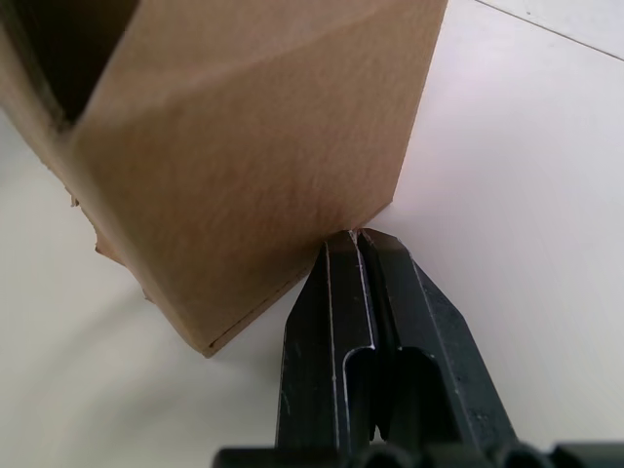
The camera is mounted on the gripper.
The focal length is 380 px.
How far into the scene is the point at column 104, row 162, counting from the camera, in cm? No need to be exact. 5 cm
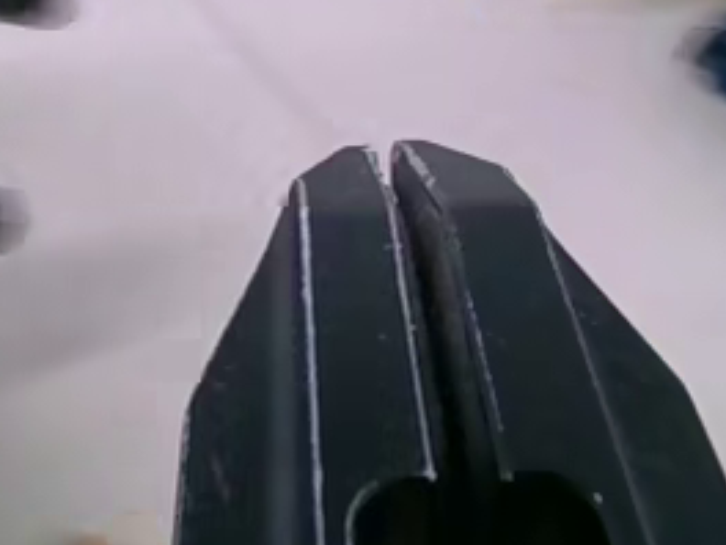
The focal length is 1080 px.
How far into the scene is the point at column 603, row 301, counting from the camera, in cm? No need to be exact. 7 cm
